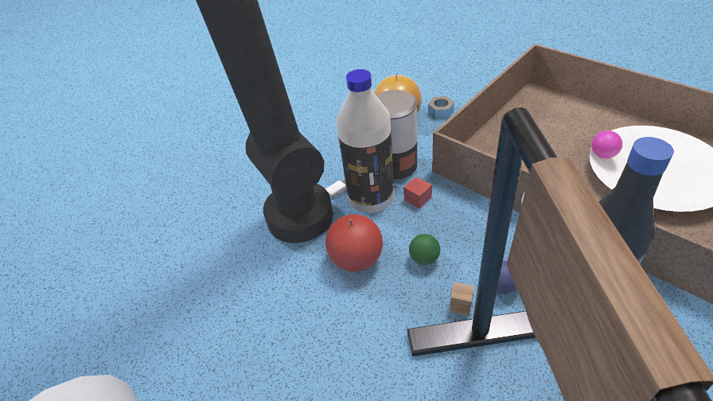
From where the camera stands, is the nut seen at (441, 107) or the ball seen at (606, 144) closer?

ball

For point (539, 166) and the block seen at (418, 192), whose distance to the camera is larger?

block seen at (418, 192)

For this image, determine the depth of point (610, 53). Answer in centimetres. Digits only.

92.8

